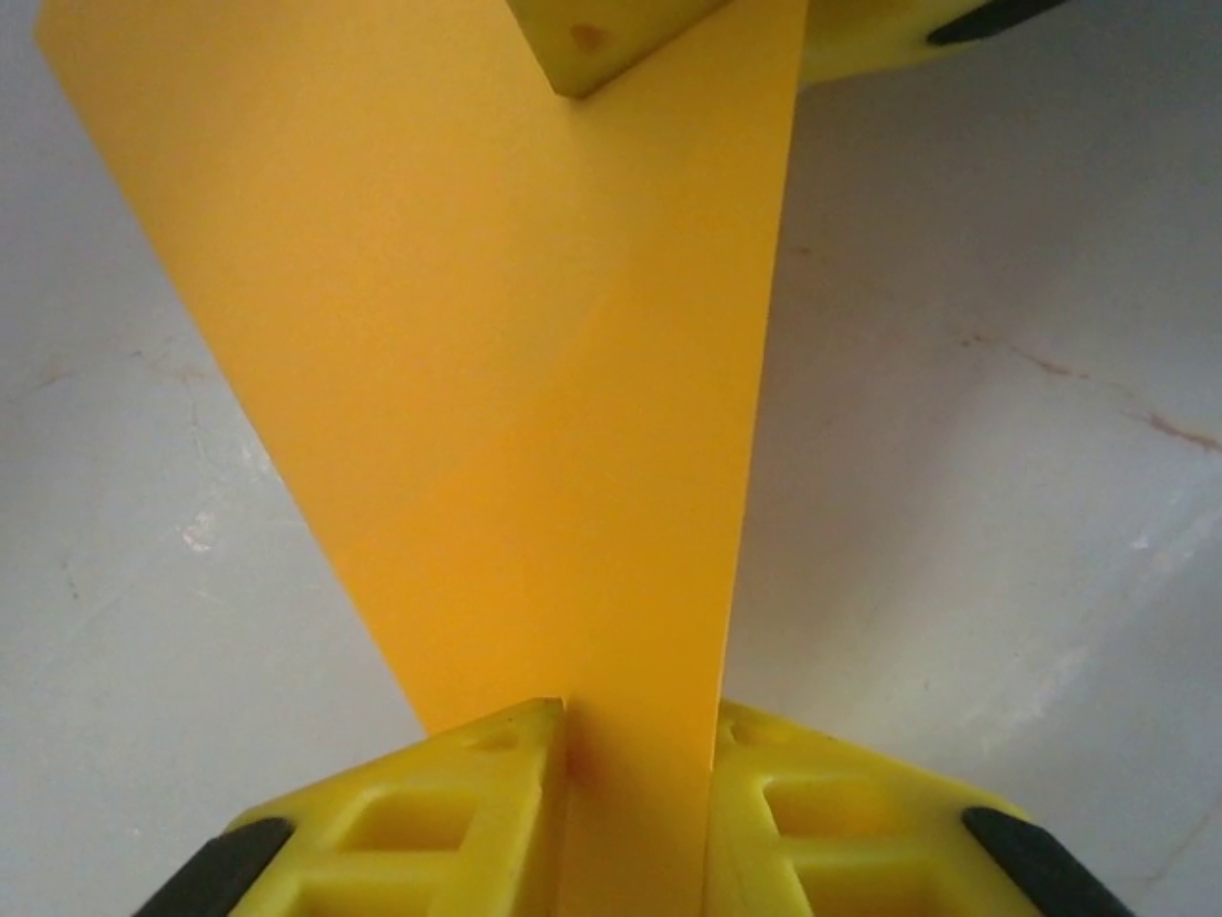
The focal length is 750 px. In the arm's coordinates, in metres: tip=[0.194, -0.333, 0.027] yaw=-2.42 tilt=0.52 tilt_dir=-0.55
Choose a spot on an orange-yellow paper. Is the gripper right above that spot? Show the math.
Orange-yellow paper: pixel (472, 291)
Going straight down, the gripper lands at: (624, 737)
Gap right in the image ~ -0.021 m
Gap up in the image ~ 0.059 m
Image right, in the arm's axes = (cos(yaw), sin(yaw)) = (cos(-2.42), sin(-2.42)) = (-0.751, -0.661)
Image up, in the arm's axes = (-sin(yaw), cos(yaw)) = (0.661, -0.751)
Move = gap right * image right + gap up * image up = -0.021 * (-0.751, -0.661) + 0.059 * (0.661, -0.751) = (0.055, -0.030) m
New position = tip + move = (0.194, -0.333) + (0.055, -0.030) = (0.249, -0.363) m
Length of the move = sqrt(0.055**2 + (-0.030)**2) = 0.063 m
Lined up (within 0.02 m)? 0.063 >= 0.02, so no
